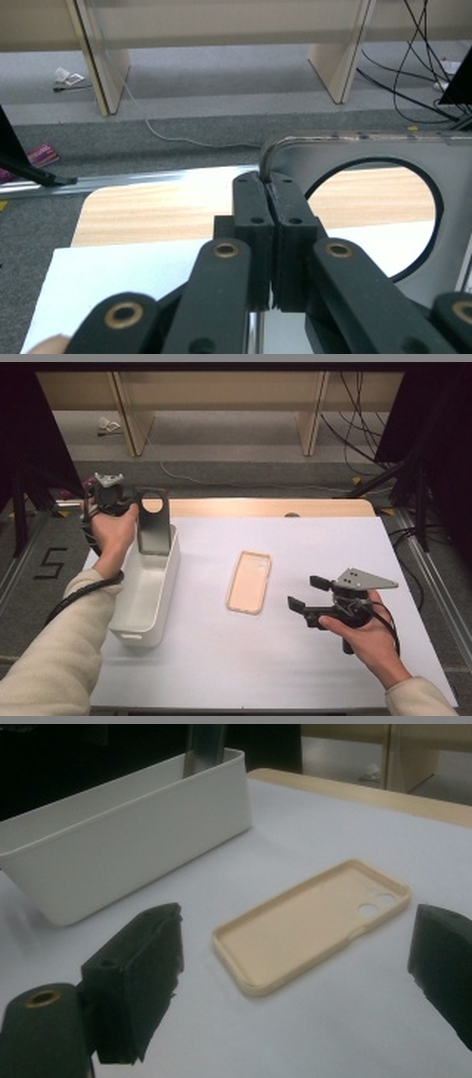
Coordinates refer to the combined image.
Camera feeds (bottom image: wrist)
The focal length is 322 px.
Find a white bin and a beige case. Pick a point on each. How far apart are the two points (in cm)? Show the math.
White bin: at (118, 835), depth ≈ 31.7 cm
Beige case: at (310, 929), depth ≈ 27.5 cm
Offset across the image ≈ 20.5 cm
Depth offset = 31.7 - 27.5 = 4.2 cm
Straight-line distance = sqrt(offset across the image^2 + depth offset^2) = sqrt(20.5^2 + 4.2^2) = 20.9 cm
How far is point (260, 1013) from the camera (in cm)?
22.4
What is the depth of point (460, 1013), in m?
0.08
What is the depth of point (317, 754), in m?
2.73
